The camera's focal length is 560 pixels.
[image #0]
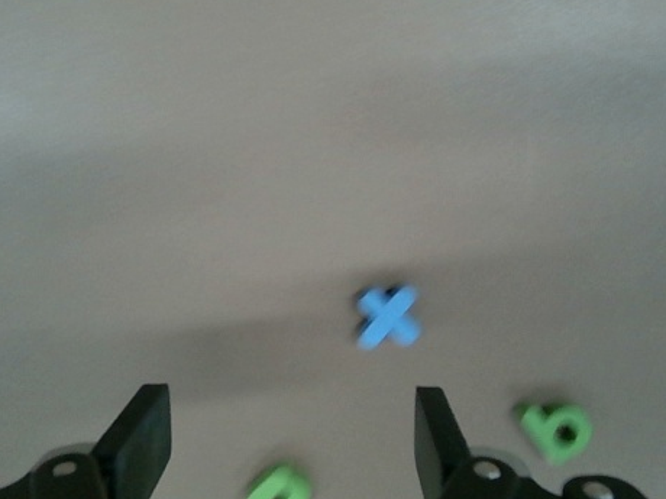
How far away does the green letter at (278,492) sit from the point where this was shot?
Around 25.7 cm.
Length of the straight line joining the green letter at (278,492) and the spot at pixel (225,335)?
Somewhere around 7.7 cm.
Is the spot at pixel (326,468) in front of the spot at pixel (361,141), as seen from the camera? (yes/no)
no
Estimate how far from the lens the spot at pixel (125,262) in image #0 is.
It's about 23.0 cm away.
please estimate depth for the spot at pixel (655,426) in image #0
Around 26.7 cm.
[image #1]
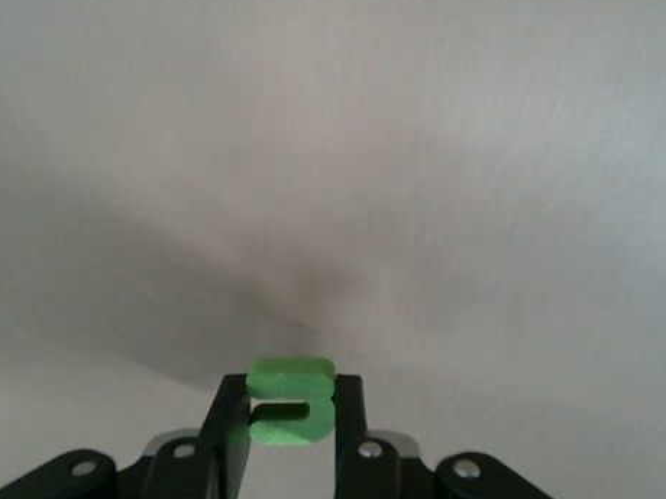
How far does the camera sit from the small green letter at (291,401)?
Close to 15.2 cm.
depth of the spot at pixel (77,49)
Looks like 14.2 cm.
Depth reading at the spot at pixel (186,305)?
About 16.8 cm from the camera.
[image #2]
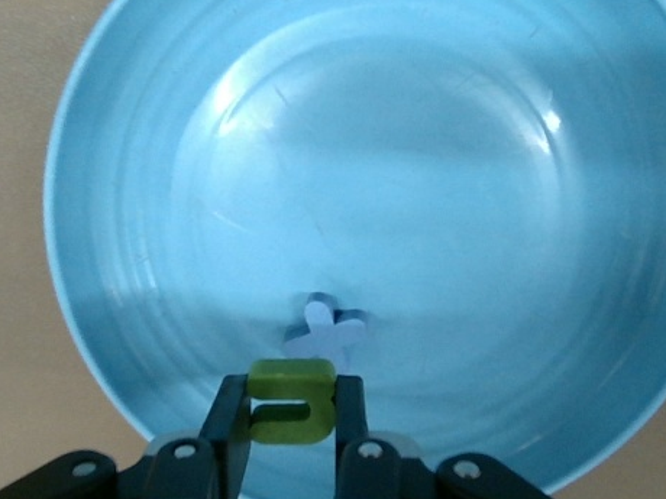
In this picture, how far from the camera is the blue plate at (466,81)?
Estimated at 17.1 cm.
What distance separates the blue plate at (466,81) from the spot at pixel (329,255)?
Roughly 7.1 cm in a straight line.
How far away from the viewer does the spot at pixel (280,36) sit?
Close to 16.7 cm.
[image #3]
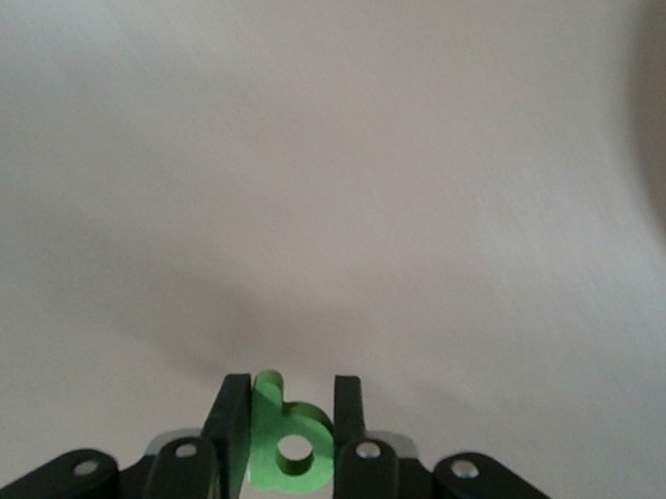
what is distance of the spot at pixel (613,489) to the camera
I'd estimate 21.6 cm.
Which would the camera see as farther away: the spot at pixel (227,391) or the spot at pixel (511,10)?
The spot at pixel (511,10).
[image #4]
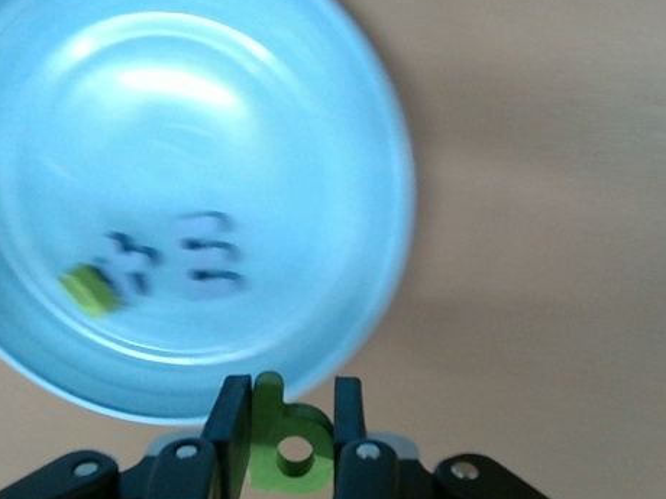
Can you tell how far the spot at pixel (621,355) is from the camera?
Roughly 24.6 cm.
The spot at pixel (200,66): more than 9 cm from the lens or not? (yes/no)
yes
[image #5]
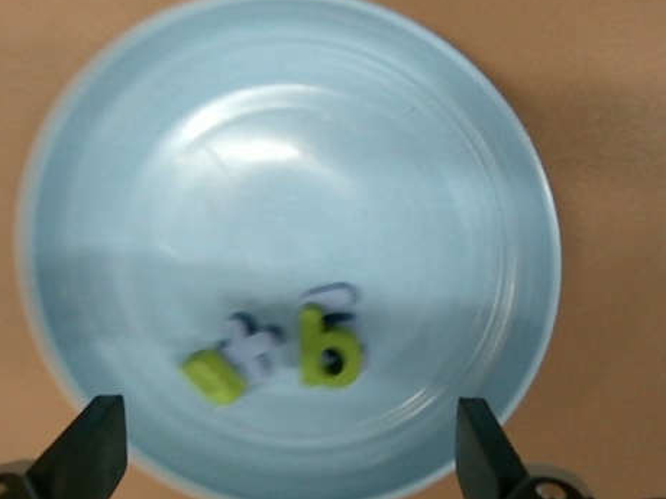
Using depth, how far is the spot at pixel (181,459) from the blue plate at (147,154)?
~12.6 cm
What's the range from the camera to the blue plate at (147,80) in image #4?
The camera is 22.0 cm from the blue plate at (147,80) in image #4.
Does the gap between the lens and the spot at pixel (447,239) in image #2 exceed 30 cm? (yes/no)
no
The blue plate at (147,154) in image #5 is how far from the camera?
Maybe 21.9 cm.
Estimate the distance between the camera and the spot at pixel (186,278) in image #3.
Approximately 20.7 cm.
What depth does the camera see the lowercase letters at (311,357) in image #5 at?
It's about 21.9 cm away.
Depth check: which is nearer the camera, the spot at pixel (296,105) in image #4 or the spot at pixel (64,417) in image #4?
It's the spot at pixel (296,105) in image #4.
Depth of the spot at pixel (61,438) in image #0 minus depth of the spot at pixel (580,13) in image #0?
By about 3.4 cm.
